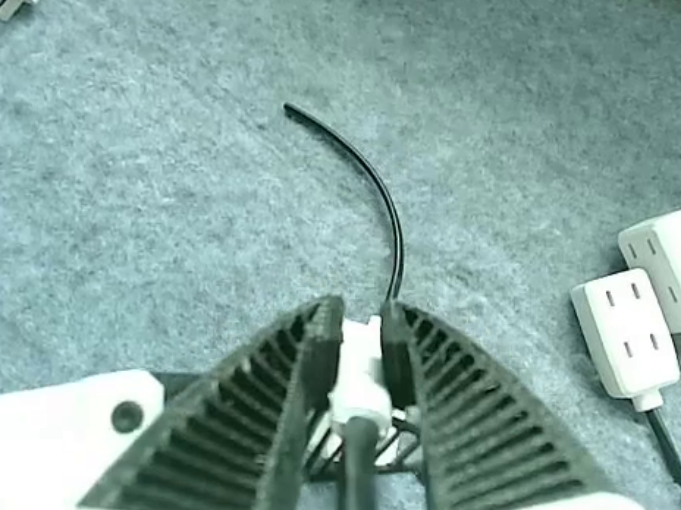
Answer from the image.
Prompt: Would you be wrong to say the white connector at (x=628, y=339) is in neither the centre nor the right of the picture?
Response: yes

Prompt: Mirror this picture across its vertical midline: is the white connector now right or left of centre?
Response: left

